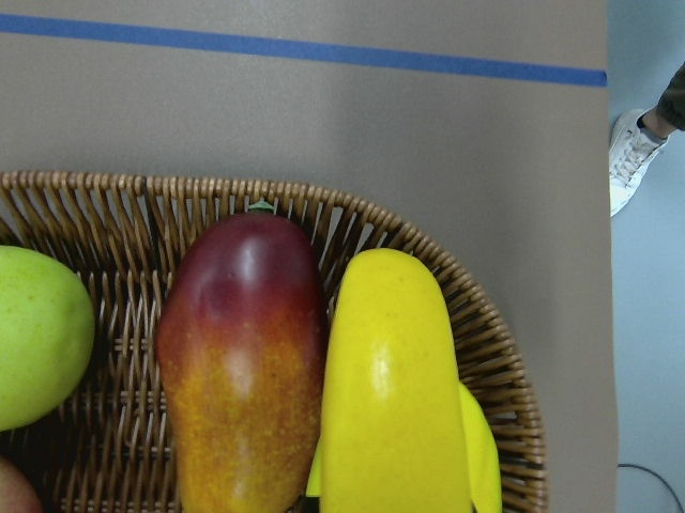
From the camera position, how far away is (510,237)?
252mm

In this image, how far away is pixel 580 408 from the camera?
9.59 inches

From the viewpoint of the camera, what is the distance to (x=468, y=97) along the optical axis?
261mm

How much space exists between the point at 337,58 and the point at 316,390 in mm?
171

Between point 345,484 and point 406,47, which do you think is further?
point 406,47

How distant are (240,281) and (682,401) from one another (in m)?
1.34

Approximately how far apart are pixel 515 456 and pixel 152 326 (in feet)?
0.56

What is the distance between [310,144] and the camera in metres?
0.25

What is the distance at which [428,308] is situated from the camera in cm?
14.9

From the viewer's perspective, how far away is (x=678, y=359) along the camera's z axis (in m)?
1.18

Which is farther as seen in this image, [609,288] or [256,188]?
[609,288]

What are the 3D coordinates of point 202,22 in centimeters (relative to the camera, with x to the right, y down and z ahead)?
(-7.3, -12.1, 25.7)

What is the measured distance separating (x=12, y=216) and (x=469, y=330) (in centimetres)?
20.1

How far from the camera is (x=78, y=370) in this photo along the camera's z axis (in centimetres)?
19.3

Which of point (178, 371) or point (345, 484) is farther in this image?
point (178, 371)

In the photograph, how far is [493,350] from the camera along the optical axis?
0.21 meters

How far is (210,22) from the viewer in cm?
25.7

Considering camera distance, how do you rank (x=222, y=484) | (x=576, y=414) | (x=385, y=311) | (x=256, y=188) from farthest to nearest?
(x=576, y=414), (x=256, y=188), (x=222, y=484), (x=385, y=311)

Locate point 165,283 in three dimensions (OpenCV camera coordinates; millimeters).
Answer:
(-84, 14, 234)

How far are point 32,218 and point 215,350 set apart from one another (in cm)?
10.4

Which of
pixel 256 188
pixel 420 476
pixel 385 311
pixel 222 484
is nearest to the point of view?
pixel 420 476

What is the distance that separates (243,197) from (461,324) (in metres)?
0.11

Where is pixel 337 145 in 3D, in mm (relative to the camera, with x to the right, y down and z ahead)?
(-3, -56, 252)
